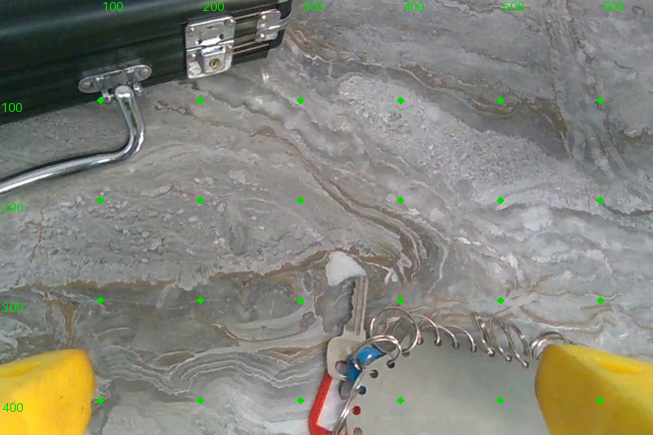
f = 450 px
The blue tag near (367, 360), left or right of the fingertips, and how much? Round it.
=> Right: 3 centimetres
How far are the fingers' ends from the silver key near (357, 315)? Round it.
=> 14 centimetres
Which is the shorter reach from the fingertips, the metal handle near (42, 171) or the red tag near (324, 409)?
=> The red tag
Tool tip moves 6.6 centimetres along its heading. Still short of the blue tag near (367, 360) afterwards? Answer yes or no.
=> Yes
